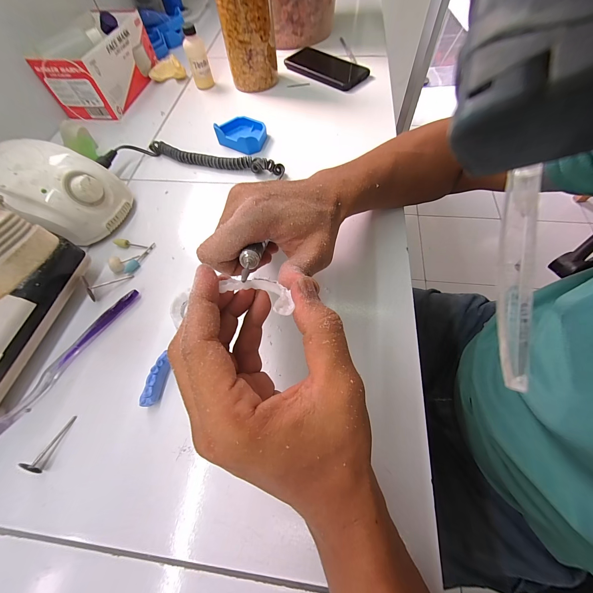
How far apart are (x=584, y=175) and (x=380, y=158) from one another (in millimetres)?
177

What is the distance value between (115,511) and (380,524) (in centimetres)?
20.4

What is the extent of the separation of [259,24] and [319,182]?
15.03 inches

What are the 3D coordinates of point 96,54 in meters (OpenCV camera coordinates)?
(-0.324, -0.392, 0.415)

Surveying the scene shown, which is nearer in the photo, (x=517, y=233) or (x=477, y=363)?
(x=477, y=363)

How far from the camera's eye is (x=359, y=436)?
130 mm

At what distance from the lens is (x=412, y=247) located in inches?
47.34

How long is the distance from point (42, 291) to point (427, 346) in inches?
22.15

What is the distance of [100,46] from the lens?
0.423 m

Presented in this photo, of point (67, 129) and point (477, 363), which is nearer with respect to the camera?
point (477, 363)

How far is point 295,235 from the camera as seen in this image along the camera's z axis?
0.651ft

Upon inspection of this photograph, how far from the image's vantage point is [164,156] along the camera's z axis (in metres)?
0.408

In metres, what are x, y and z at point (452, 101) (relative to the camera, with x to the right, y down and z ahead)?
(1.301, -1.622, 2.138)

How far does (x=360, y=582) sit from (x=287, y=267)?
174mm

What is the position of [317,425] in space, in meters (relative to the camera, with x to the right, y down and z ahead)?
(0.010, 0.063, 0.126)

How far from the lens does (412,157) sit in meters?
0.280

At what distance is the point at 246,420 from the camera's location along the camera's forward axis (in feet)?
0.384

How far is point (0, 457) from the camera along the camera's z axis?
0.228m

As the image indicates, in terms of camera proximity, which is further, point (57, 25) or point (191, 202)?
point (57, 25)

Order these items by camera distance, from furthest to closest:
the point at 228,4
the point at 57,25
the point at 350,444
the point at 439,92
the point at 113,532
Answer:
1. the point at 439,92
2. the point at 57,25
3. the point at 228,4
4. the point at 113,532
5. the point at 350,444

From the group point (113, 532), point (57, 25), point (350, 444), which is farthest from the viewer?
point (57, 25)

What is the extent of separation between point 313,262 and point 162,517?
23.0 centimetres

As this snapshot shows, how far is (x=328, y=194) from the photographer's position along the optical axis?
226 mm
